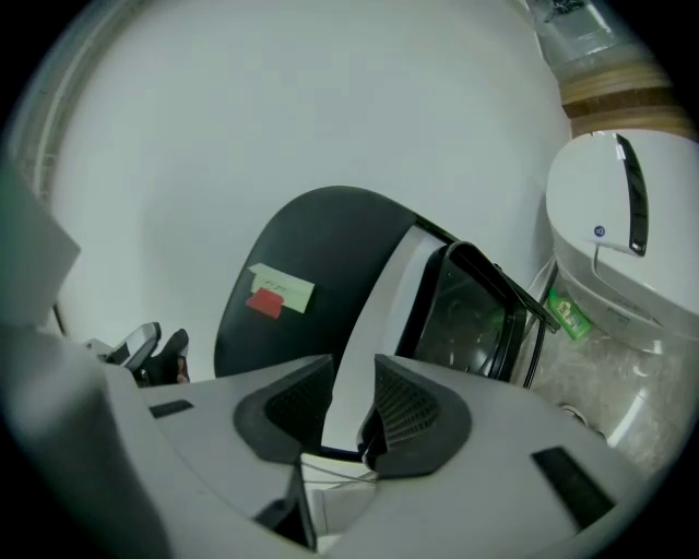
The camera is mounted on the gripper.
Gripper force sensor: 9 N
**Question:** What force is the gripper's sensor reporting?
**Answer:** The gripper's force sensor reports 9 N.

**Question:** Tell me if the point at (357, 288) is nearer to the camera than 43cm. Answer yes or no.
**Answer:** yes

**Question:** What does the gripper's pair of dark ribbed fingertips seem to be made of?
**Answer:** They look like they're made of black rubber or soft plastic.

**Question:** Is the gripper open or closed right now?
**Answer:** Partly open.

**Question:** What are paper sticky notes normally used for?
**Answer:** They're normally used for jotting down short reminders or labels and sticking them where they'll be seen.

